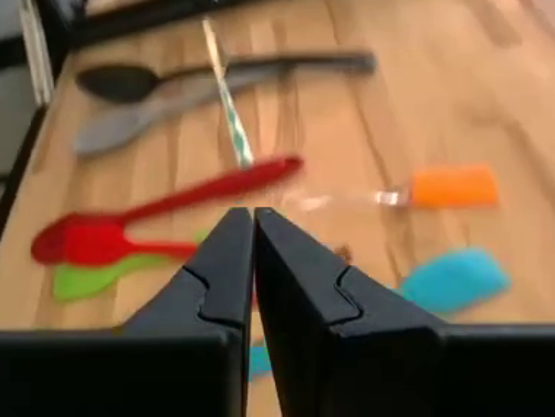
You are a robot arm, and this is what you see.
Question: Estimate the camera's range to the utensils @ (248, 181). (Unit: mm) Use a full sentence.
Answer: From the lens, the utensils @ (248, 181) are about 427 millimetres away.

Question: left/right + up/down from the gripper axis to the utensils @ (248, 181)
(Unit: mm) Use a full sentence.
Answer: To center the utensils @ (248, 181) on the tool axis, the gripper moves 19 millimetres right and 120 millimetres down.

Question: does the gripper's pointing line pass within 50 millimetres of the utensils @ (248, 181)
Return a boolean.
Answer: false

